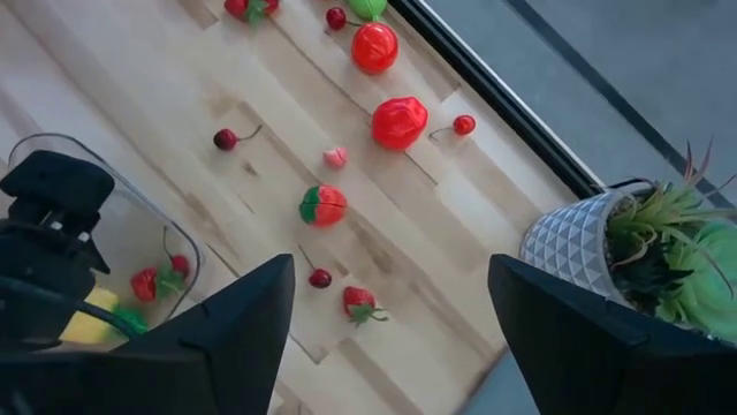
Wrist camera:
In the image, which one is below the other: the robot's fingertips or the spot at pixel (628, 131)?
The robot's fingertips appear below the spot at pixel (628, 131) in the image.
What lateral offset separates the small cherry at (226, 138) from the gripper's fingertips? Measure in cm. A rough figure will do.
Should be 16cm left.
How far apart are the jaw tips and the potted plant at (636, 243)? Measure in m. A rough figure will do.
0.28m away.
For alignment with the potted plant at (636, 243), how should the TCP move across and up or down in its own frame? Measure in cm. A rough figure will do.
The gripper should go 21cm right and 8cm down.
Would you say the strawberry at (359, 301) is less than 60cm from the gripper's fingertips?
Yep.
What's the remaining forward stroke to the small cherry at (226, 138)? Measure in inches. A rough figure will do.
Roughly 12in ahead of the tips.
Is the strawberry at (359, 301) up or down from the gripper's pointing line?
It's down in the gripper's frame.
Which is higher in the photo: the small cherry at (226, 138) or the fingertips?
The small cherry at (226, 138) is higher in the photo.
